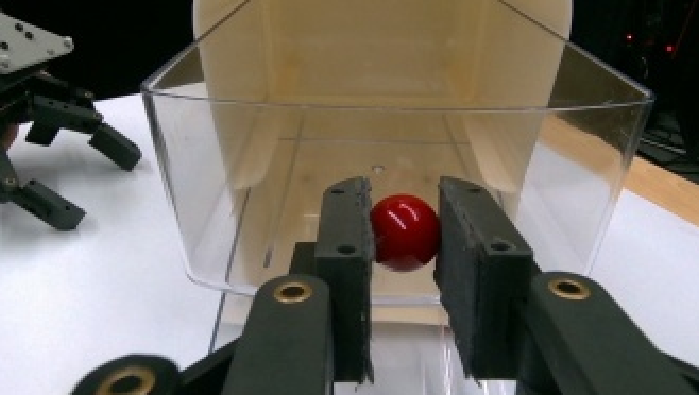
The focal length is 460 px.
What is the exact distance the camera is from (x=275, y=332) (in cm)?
6.2

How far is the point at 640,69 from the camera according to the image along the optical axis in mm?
1726

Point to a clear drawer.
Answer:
(593, 128)

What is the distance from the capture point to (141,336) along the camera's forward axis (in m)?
0.259

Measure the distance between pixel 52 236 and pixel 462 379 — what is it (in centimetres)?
28.5

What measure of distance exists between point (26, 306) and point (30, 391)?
0.204 feet

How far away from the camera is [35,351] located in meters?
0.251

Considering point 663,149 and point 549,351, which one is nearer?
point 549,351

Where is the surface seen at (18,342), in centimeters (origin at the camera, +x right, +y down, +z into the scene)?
(-17.8, 7.8, 25.5)

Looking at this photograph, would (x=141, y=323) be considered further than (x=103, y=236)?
No

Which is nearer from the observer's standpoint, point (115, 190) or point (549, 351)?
point (549, 351)

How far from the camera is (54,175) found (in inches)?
15.20

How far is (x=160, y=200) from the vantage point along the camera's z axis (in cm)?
35.9

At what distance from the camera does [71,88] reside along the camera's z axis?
371 millimetres

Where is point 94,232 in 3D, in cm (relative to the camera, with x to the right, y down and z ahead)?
(-17.9, 2.4, 32.9)

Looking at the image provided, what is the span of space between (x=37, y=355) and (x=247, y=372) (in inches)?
10.01

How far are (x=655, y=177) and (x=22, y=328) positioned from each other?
50.6 cm

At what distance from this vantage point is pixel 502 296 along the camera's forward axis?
76 millimetres
